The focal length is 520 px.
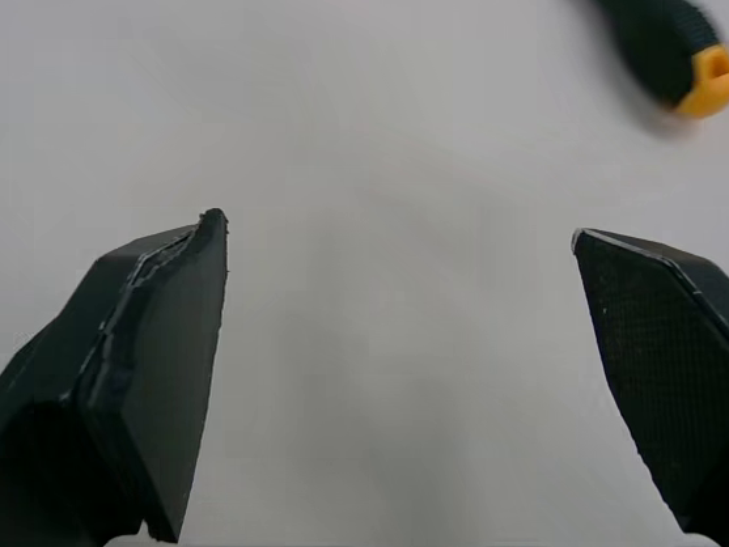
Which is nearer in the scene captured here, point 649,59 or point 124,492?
point 124,492

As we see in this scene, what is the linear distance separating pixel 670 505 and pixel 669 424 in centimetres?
1.1

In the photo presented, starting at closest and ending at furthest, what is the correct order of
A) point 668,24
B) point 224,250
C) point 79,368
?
point 79,368 → point 224,250 → point 668,24

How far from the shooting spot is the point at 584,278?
0.097 m

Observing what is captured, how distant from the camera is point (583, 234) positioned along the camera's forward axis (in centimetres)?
9.7

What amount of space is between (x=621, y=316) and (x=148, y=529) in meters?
0.075

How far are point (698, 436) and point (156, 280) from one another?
2.77 inches

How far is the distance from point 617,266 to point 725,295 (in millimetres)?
21

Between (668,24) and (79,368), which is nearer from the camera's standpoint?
(79,368)

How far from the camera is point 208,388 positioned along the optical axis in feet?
0.275

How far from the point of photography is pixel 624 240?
0.280 feet

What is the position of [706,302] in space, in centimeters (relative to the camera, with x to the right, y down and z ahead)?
(4.2, 0.4, 6.3)

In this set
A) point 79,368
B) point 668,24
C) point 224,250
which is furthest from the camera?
point 668,24

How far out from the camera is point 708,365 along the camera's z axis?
0.061 metres

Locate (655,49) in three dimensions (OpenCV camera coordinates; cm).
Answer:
(11.1, -8.6, 19.3)

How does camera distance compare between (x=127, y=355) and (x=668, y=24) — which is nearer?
(x=127, y=355)

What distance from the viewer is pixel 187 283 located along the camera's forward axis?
0.074m

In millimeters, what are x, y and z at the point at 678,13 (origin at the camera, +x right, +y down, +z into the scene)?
(119, -98, 190)

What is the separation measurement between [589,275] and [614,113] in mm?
124

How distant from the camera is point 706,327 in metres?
0.061

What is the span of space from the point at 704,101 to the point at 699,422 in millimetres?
161

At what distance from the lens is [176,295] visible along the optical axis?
0.069 meters

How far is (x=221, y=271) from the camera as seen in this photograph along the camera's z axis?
0.093 meters
